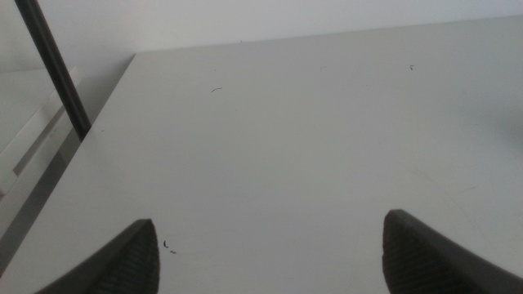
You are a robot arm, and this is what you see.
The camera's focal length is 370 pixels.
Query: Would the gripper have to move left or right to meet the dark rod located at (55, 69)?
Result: That's left.
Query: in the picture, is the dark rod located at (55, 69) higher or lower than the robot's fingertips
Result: The dark rod located at (55, 69) is higher in the picture.
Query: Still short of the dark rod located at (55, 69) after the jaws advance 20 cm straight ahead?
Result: Yes.
